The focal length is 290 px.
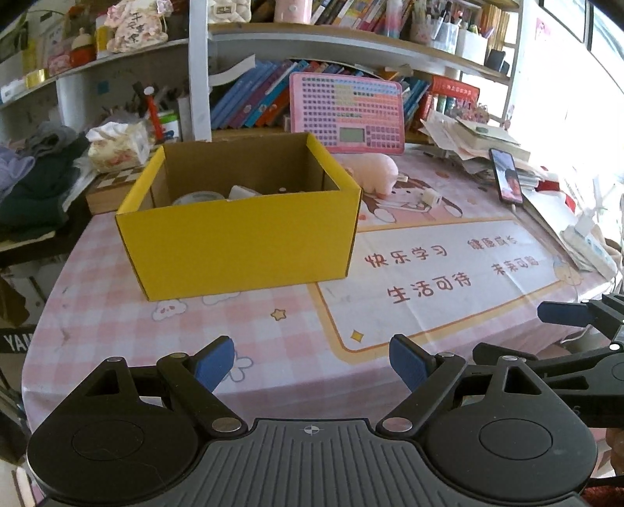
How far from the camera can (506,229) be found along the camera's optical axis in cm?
48.9

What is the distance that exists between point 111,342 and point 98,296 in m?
0.082

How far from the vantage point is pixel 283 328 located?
28.9 cm

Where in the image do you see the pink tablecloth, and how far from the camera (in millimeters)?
(117, 324), 268 millimeters

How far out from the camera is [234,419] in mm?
62

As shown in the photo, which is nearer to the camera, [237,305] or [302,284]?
[237,305]

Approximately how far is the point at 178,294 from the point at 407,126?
32.37 inches

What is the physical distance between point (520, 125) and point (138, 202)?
5.256 feet

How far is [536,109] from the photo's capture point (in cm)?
101.7

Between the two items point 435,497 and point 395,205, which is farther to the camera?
point 395,205

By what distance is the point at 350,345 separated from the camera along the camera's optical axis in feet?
0.918

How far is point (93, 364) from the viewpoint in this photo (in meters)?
0.226

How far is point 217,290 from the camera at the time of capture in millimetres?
310

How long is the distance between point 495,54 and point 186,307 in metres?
1.045

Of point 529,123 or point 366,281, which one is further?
point 529,123

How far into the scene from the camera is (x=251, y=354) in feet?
0.863

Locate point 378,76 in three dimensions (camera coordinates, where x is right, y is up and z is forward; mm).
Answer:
(178, 528, 658)

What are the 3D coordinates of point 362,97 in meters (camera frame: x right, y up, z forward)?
(0.128, 0.448, 0.659)
